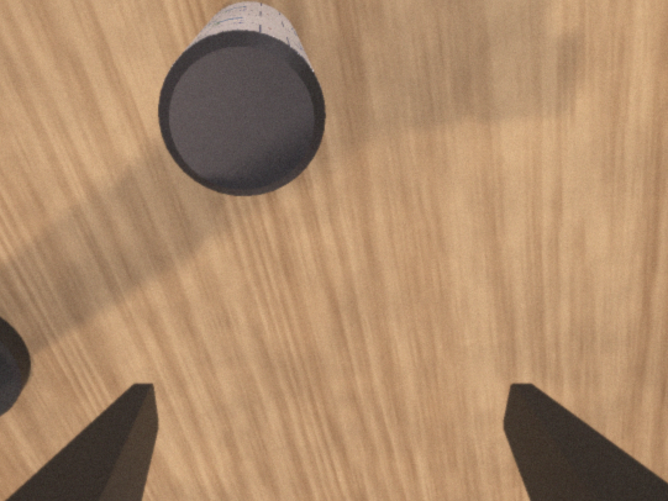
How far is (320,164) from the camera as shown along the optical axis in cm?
32.1

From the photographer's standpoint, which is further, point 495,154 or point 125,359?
point 125,359

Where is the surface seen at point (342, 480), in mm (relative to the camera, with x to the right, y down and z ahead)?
(6, 180, 445)

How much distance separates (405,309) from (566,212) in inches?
4.48

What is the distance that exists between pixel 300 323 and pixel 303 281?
0.106ft

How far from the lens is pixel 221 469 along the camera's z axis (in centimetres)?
42.6

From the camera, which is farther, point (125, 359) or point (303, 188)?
point (125, 359)

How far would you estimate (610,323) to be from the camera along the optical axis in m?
0.399

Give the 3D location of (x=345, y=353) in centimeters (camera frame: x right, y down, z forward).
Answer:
(0.7, 7.0, 38.7)

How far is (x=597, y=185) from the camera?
0.348 m

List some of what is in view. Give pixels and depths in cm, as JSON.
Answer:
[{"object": "can", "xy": [242, 104], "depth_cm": 16.8}]

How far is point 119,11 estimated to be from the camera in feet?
0.888

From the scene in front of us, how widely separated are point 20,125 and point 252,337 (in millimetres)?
191

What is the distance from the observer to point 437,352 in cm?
39.5

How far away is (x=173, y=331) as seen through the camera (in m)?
0.363

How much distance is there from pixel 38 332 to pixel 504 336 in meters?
0.311

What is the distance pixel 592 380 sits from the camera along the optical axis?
0.422 metres
